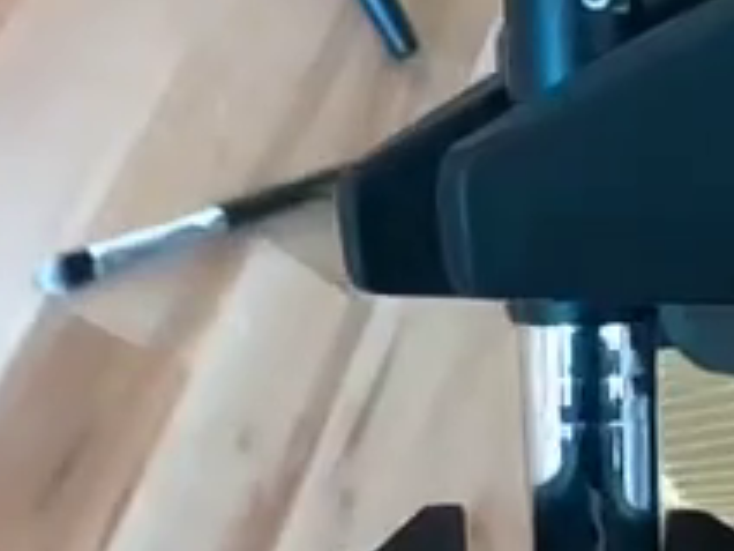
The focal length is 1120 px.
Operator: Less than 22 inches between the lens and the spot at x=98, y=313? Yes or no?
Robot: Yes
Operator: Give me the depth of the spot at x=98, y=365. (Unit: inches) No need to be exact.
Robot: 12 inches
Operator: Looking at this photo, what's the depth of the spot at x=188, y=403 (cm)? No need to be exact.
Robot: 32 centimetres
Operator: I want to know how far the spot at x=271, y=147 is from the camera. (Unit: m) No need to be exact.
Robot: 0.35 metres
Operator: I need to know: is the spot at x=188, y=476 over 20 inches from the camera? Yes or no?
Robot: No
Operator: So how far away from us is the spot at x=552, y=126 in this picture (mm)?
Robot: 89 millimetres
